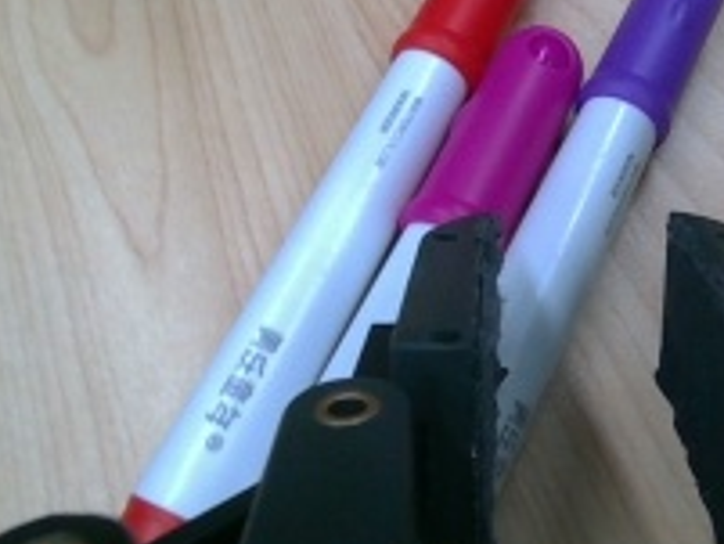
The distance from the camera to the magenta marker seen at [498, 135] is 5.0 inches.
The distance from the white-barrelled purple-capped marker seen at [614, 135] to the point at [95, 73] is 3.9 inches.
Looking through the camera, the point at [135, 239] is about 5.7 inches away.
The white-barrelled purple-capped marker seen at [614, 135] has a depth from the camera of 4.9 inches.
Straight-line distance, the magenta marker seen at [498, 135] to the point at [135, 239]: 2.6 inches.
